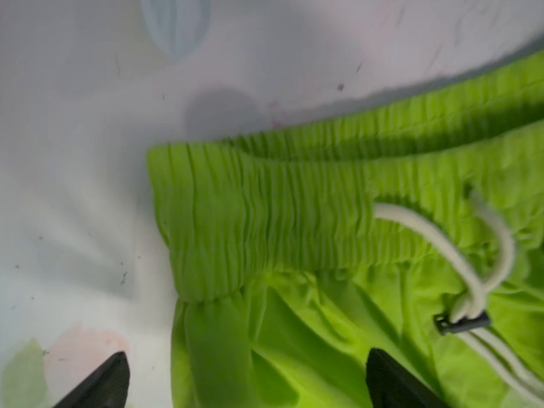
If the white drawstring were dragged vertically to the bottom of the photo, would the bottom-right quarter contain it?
yes
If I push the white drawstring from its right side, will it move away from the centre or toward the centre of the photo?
toward the centre
